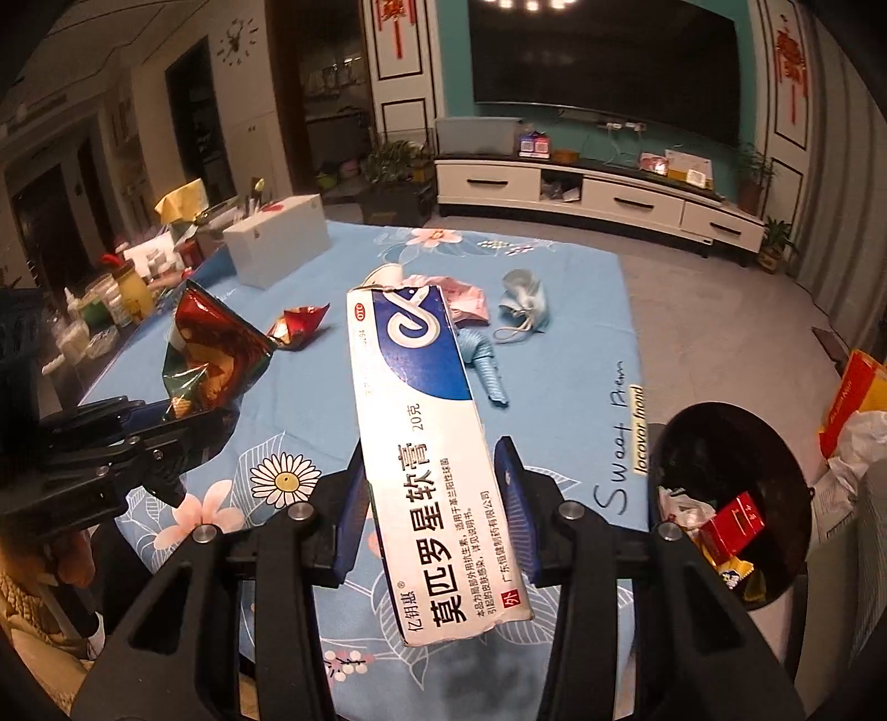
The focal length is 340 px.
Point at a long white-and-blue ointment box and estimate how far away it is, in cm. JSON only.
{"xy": [442, 527], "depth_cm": 9.2}
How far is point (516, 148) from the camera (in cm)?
163.1
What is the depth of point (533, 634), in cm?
16.5
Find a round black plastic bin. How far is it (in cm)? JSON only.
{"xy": [715, 451], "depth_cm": 28.7}
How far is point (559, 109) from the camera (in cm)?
151.7
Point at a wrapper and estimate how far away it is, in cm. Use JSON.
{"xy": [217, 354], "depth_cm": 13.9}
